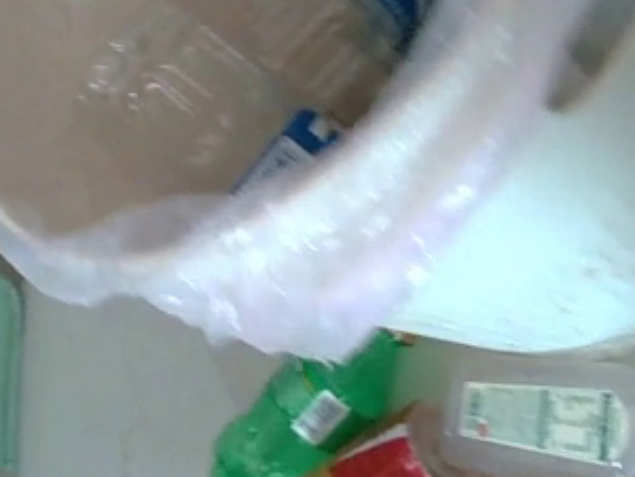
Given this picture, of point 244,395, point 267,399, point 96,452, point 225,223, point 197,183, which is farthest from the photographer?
point 96,452

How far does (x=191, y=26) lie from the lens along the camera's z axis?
1.287 feet

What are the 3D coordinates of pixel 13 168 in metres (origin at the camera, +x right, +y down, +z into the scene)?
(-0.107, -0.025, 0.287)

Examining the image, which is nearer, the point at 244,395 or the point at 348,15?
the point at 348,15

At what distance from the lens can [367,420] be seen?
1.533 feet

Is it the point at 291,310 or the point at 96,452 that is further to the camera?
the point at 96,452

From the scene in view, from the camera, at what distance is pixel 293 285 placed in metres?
0.205

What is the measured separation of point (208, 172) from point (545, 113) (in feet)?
0.703

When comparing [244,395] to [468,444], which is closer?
[468,444]

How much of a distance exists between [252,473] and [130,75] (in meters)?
0.242

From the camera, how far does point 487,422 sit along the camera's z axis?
1.304ft

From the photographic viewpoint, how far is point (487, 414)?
398 millimetres

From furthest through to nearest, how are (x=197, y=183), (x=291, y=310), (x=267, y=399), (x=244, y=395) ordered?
(x=244, y=395) → (x=267, y=399) → (x=197, y=183) → (x=291, y=310)

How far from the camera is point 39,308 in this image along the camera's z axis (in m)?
0.745

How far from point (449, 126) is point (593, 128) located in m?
0.057

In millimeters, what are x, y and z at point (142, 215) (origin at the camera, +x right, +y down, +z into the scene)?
(-46, -6, 214)

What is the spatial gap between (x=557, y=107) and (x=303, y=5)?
0.726ft

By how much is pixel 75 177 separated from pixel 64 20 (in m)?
0.079

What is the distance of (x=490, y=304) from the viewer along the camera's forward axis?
0.936ft

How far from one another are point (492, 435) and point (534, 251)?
0.553 ft

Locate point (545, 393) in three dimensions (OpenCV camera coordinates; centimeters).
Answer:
(10.3, 7.0, 38.5)

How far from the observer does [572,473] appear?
14.64 inches

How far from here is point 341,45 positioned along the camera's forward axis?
401mm
